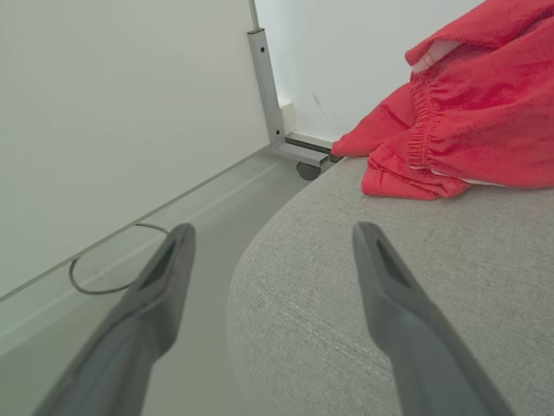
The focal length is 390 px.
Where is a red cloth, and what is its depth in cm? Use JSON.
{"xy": [507, 116], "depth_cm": 27.3}
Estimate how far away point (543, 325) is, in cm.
22.5
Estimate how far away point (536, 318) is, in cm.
22.9
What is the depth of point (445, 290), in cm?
26.1
